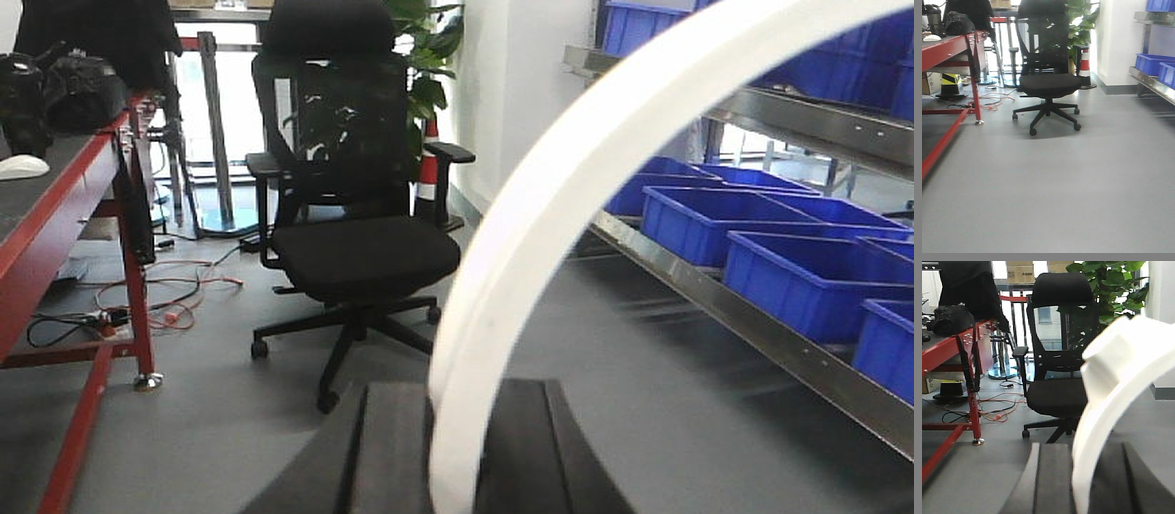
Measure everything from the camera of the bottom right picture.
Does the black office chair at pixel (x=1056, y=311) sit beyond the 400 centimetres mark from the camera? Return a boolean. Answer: False
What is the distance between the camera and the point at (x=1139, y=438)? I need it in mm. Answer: Approximately 2225 millimetres.
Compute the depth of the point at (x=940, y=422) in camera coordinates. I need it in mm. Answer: The point at (x=940, y=422) sits about 2659 millimetres away.
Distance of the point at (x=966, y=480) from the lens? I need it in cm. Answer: The depth is 198.3 centimetres.
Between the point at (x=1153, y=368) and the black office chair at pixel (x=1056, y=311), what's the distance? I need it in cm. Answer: I'd say 221.6 centimetres.
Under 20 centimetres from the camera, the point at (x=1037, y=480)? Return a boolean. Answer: True
